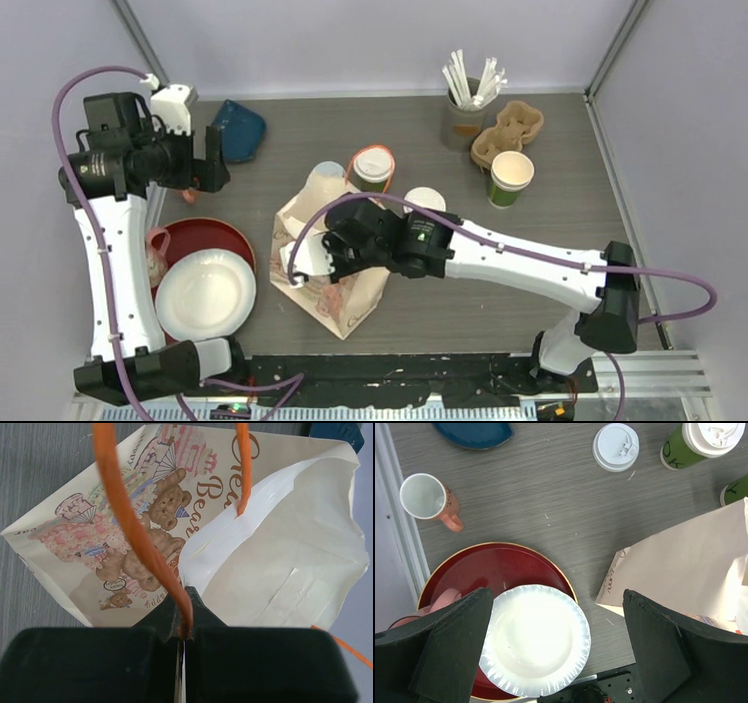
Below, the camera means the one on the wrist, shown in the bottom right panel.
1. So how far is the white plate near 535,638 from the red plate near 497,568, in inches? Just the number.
6.0
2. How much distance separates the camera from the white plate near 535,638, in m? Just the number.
0.435
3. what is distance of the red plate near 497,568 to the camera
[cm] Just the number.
43.7
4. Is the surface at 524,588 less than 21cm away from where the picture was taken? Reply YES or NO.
NO
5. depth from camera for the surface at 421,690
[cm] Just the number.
7.4
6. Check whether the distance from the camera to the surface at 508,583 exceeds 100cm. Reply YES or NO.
NO
